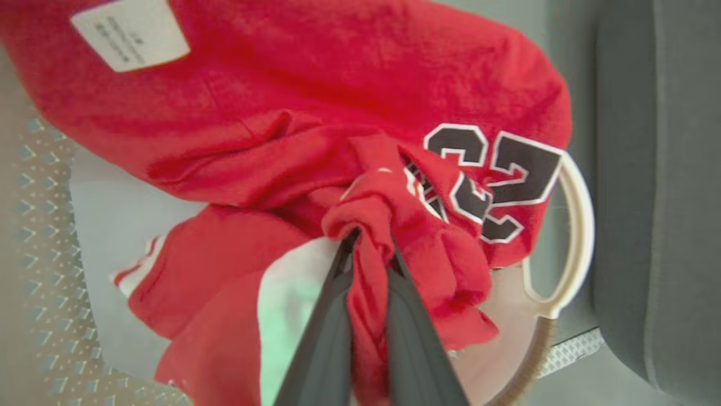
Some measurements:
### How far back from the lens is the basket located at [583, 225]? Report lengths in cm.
approximately 14.5 cm

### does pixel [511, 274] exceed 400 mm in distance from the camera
no

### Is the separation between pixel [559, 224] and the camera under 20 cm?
no

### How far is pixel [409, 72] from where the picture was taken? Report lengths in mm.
approximately 159 mm

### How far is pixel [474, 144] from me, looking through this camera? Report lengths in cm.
approximately 17.4 cm

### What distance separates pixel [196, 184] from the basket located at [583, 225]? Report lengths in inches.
approximately 8.8 in

